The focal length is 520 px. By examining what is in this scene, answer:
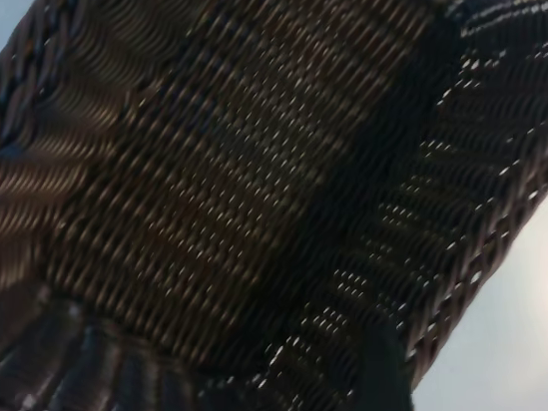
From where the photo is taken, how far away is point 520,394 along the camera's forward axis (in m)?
0.451

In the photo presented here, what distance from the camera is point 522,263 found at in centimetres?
42.1

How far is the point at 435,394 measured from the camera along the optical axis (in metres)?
0.429

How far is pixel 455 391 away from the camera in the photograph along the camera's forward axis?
0.434 metres

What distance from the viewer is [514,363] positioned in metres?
0.442

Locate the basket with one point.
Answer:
[228, 163]

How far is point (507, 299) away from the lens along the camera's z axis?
1.397ft
